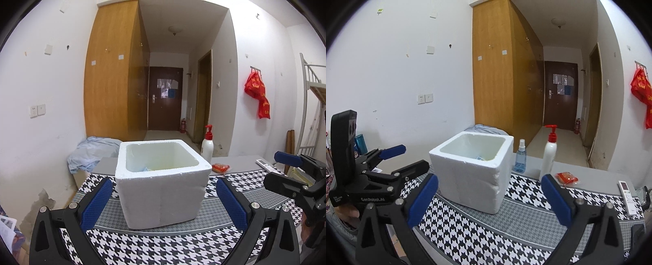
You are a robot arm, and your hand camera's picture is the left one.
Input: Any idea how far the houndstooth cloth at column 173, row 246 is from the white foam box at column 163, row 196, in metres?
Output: 0.131 metres
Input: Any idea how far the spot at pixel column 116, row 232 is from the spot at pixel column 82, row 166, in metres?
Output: 1.004 metres
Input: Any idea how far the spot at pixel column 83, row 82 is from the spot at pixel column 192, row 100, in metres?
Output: 2.593 metres
